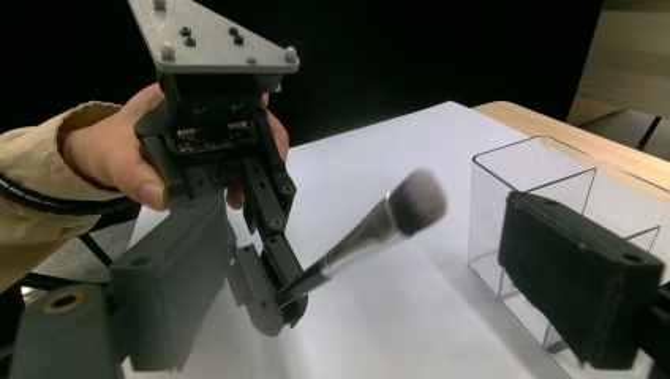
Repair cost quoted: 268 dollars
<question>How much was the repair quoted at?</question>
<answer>268 dollars</answer>
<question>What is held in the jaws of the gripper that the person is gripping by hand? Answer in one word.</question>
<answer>Brush</answer>
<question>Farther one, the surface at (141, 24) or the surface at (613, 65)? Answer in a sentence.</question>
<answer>The farther one is the surface at (613, 65).</answer>
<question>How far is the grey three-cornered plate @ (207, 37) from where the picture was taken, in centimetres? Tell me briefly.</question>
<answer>14.8 cm from the camera.</answer>
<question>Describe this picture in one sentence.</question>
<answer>A person's hand holds a dark gripper with a makeup-style brush in its jaws over a white-covered table, with a clear divided container to the right and another gripper's open jaws in the foreground.</answer>
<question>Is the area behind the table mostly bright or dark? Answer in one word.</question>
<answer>Dark</answer>
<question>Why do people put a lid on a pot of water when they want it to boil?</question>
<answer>To keep the heat in</answer>
